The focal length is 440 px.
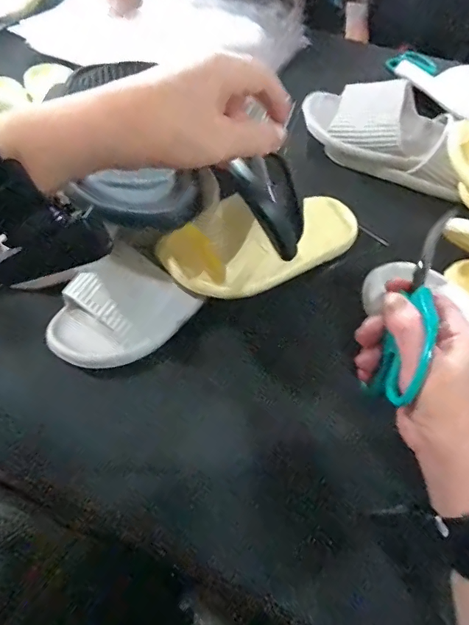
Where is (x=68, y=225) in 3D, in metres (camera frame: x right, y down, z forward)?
(-0.102, -0.053, 0.273)

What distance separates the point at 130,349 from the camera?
0.45 meters

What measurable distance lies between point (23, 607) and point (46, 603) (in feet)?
0.05

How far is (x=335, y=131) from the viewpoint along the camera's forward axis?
2.099 ft

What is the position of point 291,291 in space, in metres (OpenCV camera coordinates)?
(0.066, -0.024, 0.508)

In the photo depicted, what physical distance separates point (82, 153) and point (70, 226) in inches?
2.23

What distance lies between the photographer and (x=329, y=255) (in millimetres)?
540

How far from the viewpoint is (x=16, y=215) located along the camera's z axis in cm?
25.3

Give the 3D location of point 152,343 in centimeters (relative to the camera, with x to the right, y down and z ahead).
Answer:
(-8.6, 3.2, 46.5)

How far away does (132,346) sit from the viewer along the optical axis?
17.81 inches

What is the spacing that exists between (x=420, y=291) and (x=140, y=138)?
0.21 meters

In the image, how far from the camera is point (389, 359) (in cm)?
32.3

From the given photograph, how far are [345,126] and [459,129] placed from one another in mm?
148

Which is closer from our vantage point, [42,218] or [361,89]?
[42,218]

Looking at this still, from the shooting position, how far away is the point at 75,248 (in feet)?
0.93

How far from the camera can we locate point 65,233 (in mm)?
276

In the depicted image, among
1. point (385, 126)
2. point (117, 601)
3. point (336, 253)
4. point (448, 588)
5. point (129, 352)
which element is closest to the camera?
point (448, 588)

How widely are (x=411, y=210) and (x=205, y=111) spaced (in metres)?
0.49

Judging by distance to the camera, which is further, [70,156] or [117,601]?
[117,601]

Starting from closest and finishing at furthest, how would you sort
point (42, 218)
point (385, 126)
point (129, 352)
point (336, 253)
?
1. point (42, 218)
2. point (129, 352)
3. point (336, 253)
4. point (385, 126)

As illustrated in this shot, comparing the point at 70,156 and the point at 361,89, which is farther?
the point at 361,89

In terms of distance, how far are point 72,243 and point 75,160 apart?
0.06m

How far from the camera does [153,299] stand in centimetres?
45.8
